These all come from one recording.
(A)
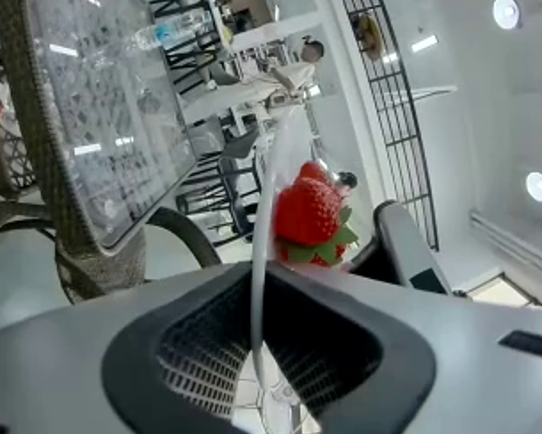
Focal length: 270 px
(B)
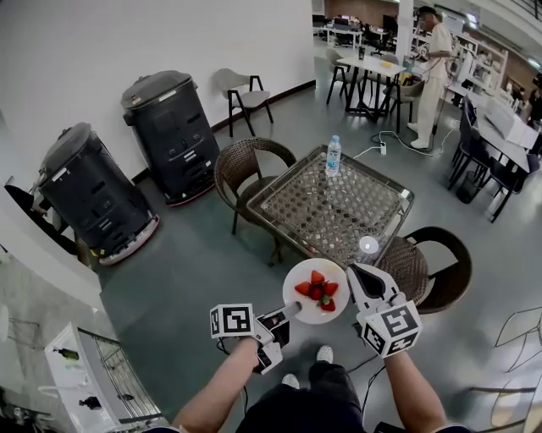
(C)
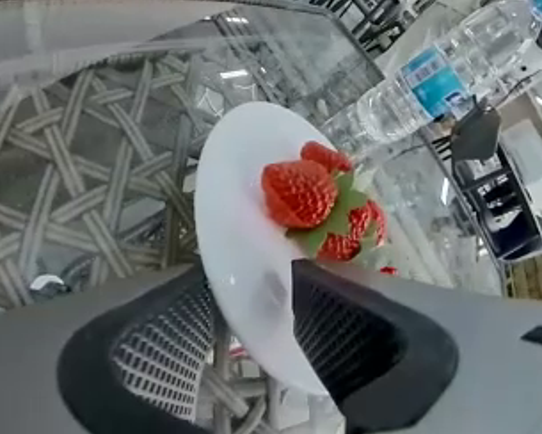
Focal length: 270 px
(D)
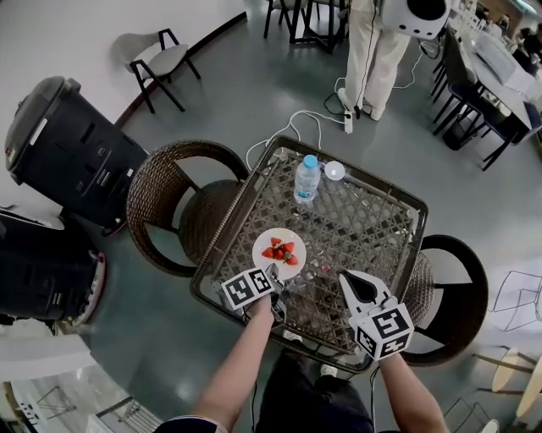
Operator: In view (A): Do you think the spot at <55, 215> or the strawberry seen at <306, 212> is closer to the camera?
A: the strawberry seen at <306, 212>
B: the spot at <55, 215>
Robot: A
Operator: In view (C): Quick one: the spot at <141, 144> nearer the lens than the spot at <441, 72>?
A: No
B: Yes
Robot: B
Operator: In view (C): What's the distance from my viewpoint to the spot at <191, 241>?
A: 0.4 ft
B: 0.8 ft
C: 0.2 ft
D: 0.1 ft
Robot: A
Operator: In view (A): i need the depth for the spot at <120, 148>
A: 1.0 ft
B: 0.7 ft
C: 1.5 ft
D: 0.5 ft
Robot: C
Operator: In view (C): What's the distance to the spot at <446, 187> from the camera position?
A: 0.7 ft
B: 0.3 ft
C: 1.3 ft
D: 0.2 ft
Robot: C
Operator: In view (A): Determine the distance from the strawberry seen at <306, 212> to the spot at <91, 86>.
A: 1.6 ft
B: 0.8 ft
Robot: A
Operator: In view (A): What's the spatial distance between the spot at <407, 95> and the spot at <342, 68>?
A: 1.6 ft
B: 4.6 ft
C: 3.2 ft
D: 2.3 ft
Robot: B
